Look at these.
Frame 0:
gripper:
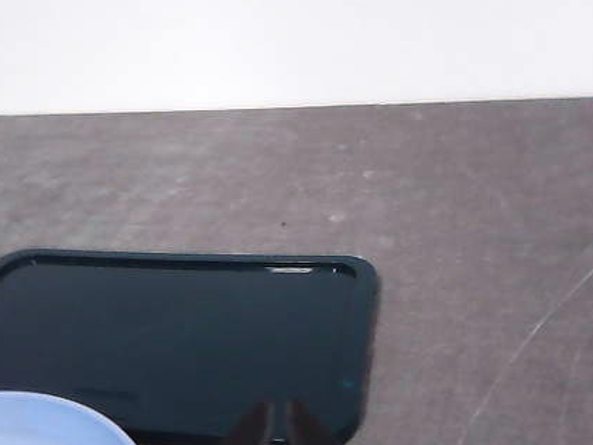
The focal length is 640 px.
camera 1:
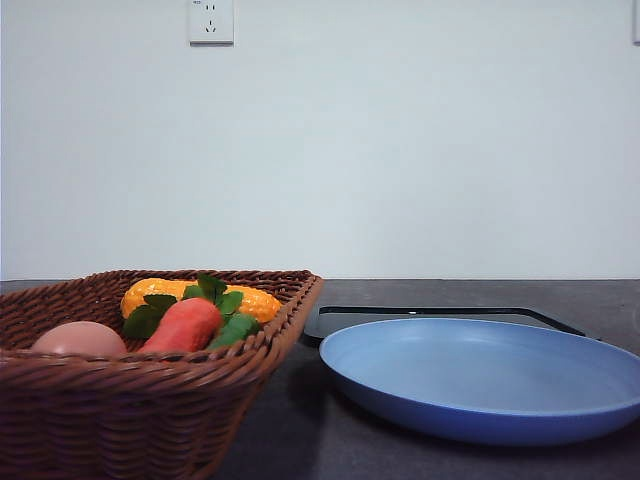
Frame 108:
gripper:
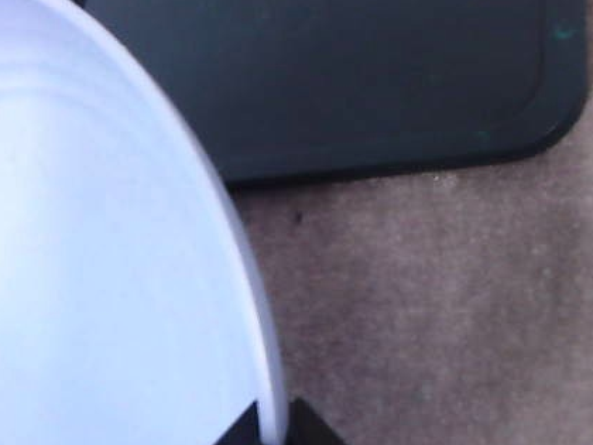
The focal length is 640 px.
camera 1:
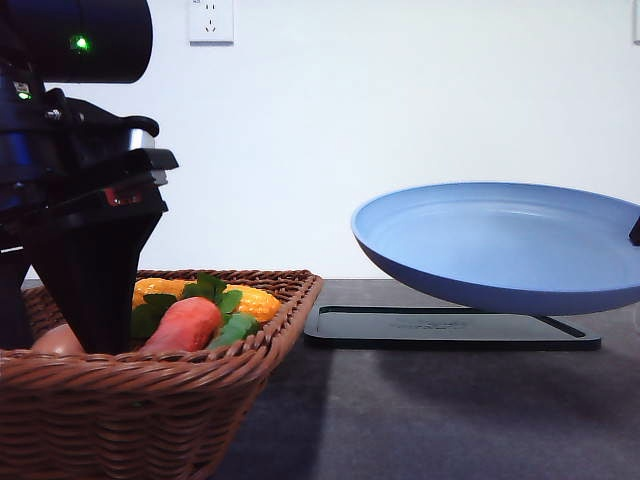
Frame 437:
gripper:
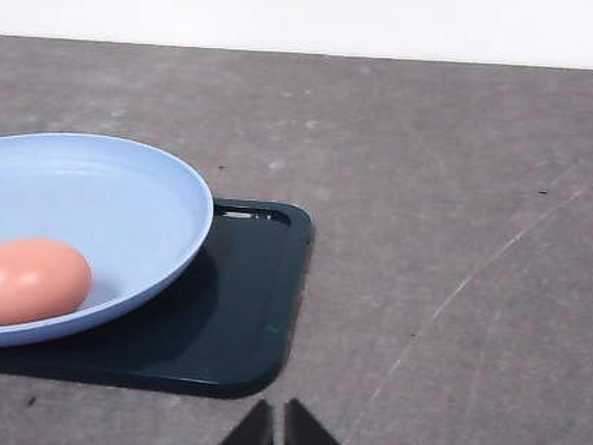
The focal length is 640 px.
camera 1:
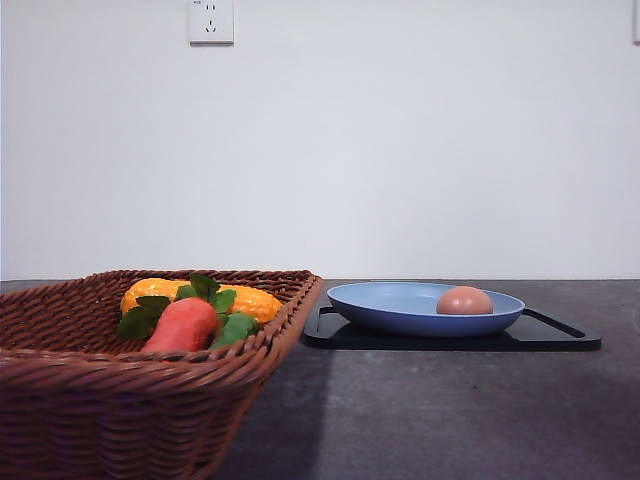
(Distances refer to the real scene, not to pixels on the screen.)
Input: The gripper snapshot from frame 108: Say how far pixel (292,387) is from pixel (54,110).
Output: 13 centimetres
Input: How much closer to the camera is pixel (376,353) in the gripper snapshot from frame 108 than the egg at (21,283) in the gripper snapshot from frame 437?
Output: 5 centimetres
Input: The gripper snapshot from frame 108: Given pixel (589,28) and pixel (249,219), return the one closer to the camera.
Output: pixel (589,28)
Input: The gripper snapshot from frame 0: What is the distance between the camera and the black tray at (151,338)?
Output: 36 centimetres
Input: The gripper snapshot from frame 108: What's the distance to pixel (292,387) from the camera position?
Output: 23 centimetres
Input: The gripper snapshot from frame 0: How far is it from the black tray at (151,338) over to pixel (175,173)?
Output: 27 centimetres
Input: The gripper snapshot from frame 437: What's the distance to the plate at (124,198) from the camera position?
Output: 40 centimetres
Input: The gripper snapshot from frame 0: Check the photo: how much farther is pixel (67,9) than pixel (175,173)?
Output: 15 centimetres
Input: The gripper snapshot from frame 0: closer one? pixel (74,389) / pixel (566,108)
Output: pixel (74,389)
